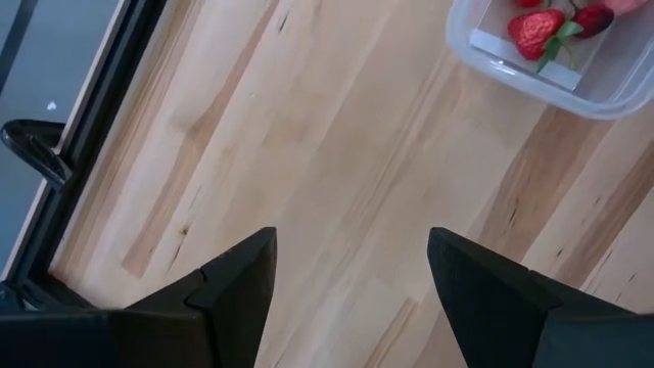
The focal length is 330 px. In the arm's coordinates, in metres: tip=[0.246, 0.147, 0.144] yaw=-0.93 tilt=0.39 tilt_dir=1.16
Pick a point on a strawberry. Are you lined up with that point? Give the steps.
Strawberry: pixel (536, 32)
Spot straight below the gripper: (382, 208)
Offset right in the picture: about 0.101 m
Offset up in the picture: about 0.118 m
Picture right, in the arm's axes = (cos(yaw), sin(yaw)) = (cos(-0.93), sin(-0.93)) = (0.598, -0.802)
Picture up, in the arm's axes = (-sin(yaw), cos(yaw)) = (0.802, 0.598)
Move = offset right * picture right + offset up * picture up = 0.101 * (0.598, -0.802) + 0.118 * (0.802, 0.598) = (0.155, -0.010) m
Goal = tip + move = (0.246, 0.147) + (0.155, -0.010) = (0.401, 0.137) m
Distance to move = sqrt(0.155^2 + (-0.010)^2) = 0.155 m
Lined up (within 0.02 m)? 0.155 >= 0.02, so no
